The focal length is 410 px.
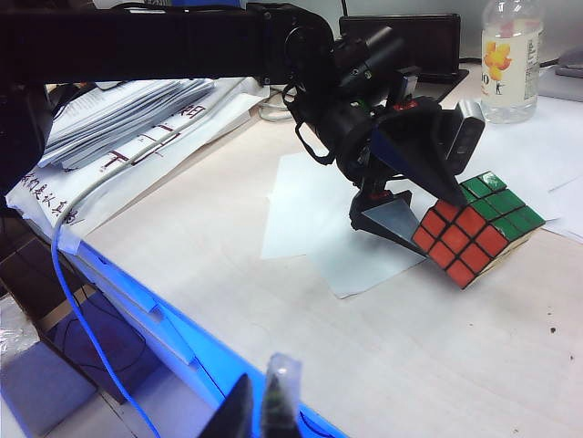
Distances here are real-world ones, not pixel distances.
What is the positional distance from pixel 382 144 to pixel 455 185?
6.1 cm

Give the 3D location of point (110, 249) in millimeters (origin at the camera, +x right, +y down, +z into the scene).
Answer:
(-241, 41, 539)

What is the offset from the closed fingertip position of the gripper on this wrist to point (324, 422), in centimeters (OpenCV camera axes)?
(2.9, 11.2, 20.8)

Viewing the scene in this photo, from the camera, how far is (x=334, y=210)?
48.3 centimetres

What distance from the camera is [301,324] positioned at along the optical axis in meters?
0.38

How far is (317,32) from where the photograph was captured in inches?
13.63

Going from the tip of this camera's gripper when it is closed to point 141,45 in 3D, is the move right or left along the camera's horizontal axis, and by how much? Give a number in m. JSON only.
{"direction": "left", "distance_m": 0.107}

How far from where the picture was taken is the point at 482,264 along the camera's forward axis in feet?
0.99

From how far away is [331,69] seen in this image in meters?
0.37

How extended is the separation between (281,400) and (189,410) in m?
1.28

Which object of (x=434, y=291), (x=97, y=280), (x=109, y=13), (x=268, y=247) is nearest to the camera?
(x=109, y=13)

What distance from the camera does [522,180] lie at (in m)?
0.44

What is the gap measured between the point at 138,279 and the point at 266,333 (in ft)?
0.62

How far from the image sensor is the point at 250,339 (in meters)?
0.38

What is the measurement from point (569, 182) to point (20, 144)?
0.49 m

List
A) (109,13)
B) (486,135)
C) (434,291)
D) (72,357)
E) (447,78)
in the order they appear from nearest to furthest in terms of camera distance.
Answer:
(109,13) → (434,291) → (486,135) → (447,78) → (72,357)

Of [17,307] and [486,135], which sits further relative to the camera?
[17,307]

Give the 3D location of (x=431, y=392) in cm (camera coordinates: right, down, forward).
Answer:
(9.7, 12.7, 30.1)

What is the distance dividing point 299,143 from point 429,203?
243 millimetres

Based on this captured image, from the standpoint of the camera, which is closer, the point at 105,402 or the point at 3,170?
the point at 3,170

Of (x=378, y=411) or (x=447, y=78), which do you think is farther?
(x=447, y=78)

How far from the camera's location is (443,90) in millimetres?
641

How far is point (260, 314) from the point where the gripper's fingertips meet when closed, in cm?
30.6

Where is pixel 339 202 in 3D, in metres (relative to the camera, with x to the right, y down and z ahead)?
(0.051, -0.019, 0.493)

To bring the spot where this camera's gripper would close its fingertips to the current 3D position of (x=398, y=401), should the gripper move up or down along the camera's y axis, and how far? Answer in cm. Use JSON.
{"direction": "down", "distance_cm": 9.6}

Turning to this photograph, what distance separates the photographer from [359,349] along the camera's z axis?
1.120ft

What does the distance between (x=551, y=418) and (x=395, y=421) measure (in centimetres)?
10.0
